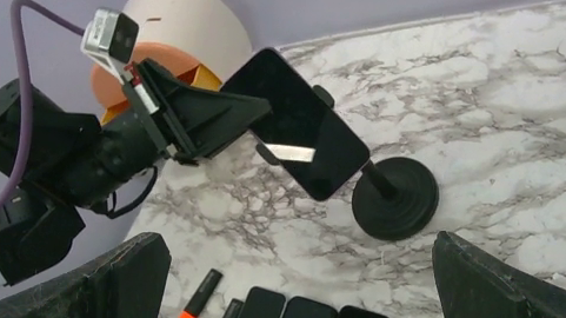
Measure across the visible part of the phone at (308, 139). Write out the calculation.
True span ≈ 14.7 cm
Opposite edges: (243, 67), (347, 181)
Span in the image = √((347 − 243)² + (181 − 67)²) = 154 px
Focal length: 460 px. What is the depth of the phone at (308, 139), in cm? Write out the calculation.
Depth = focal length × true span ÷ span in the image = 460 × 14.7 ÷ 154 = 43.9 cm
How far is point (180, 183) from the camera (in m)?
0.875
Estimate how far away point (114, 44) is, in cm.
41.5
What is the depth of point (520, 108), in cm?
57.8
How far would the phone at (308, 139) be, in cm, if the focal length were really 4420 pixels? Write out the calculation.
Depth = focal length × true span ÷ span in the image = 4420 × 14.7 ÷ 154 = 421.9 cm
